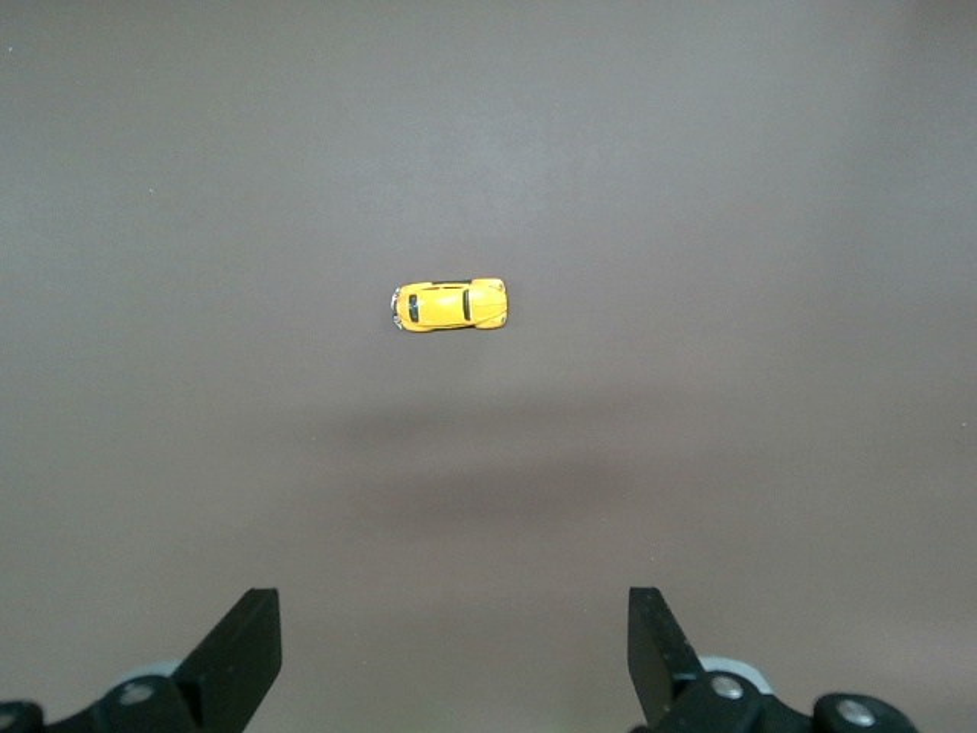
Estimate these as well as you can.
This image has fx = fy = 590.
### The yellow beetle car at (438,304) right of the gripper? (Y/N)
N.

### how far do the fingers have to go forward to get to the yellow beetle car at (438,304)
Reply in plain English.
Ignoring sideways offset, the yellow beetle car at (438,304) is ahead of the fingertips along the gripper's pointing direction by 40.0 cm.

